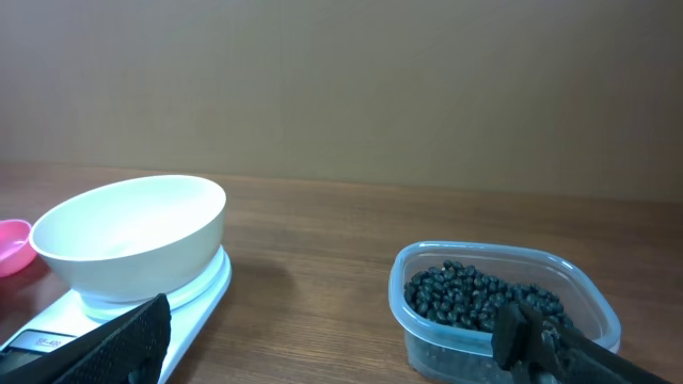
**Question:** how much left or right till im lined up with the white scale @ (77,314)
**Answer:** 24.2 centimetres left.

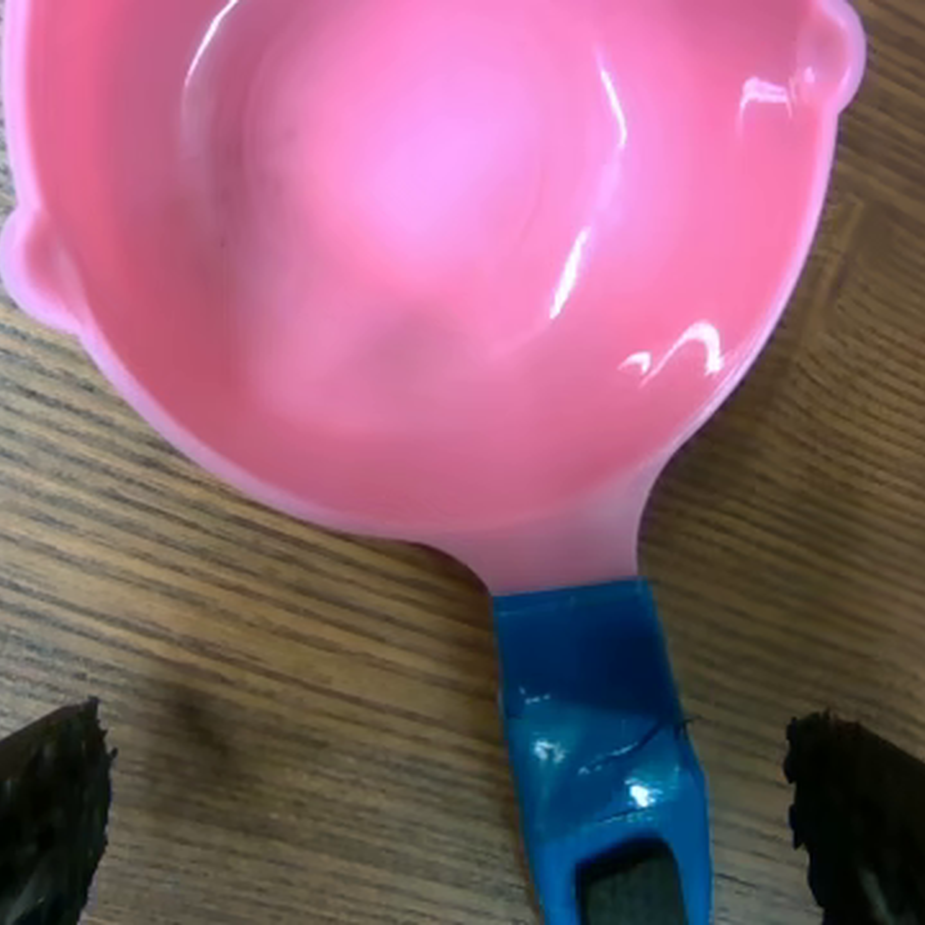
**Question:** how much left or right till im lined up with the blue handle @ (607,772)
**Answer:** 1.8 centimetres right.

